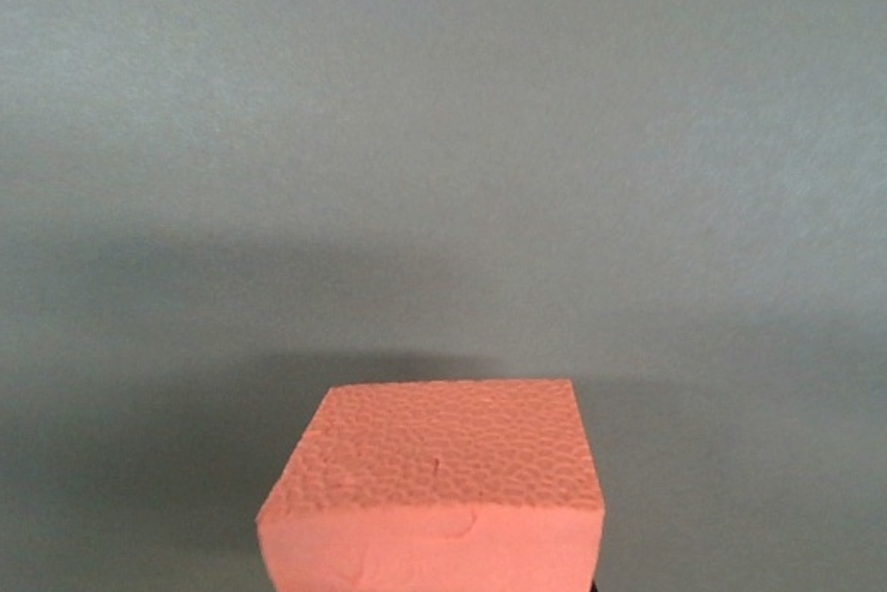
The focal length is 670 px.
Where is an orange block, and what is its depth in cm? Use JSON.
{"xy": [429, 524], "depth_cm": 11.3}
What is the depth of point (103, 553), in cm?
24.7
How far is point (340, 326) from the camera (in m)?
0.228
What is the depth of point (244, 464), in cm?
23.9
